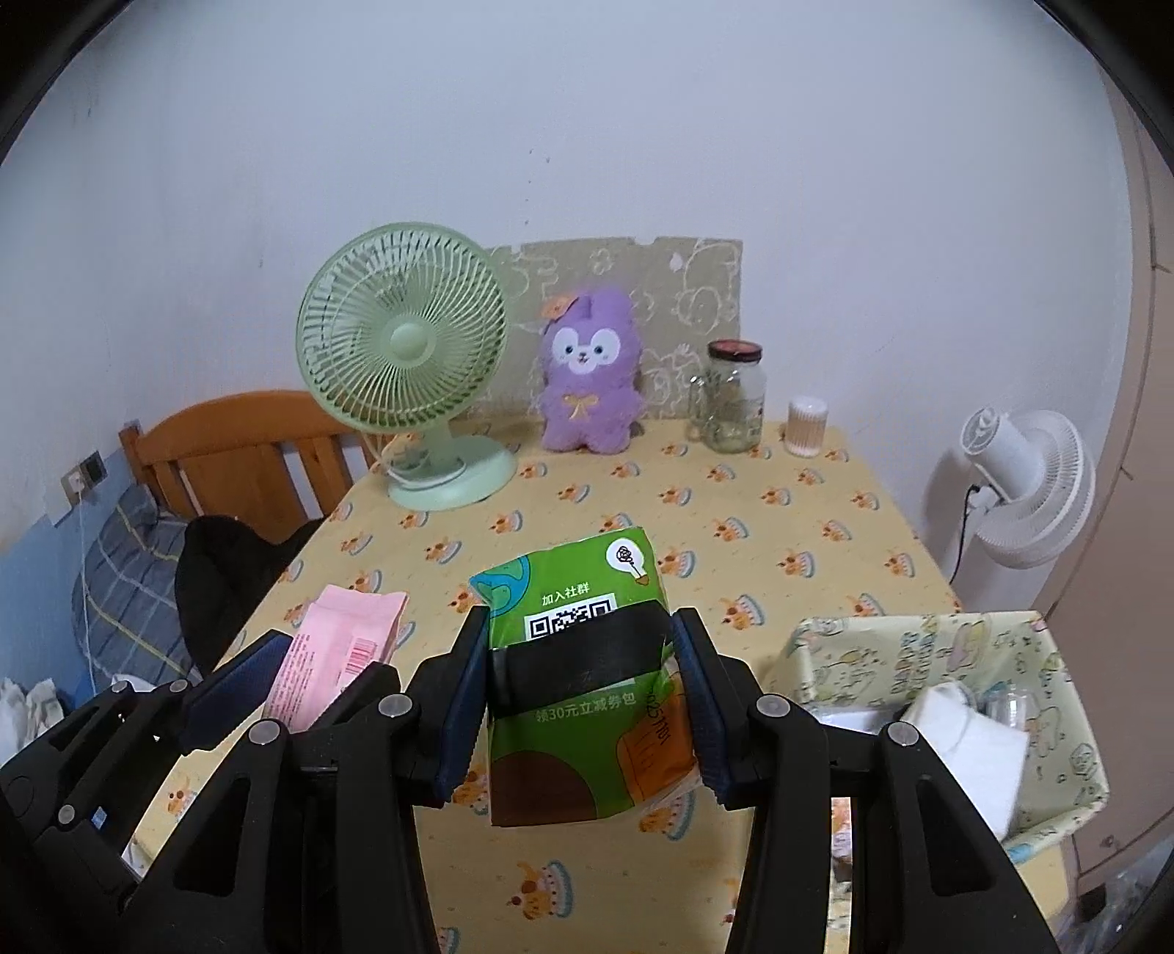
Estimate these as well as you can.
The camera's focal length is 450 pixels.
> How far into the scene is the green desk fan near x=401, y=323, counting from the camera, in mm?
363 mm
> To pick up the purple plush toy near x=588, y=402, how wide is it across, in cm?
12.0 cm
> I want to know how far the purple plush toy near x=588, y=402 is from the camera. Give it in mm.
568 mm
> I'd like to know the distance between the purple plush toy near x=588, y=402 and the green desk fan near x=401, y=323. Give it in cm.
26.9 cm
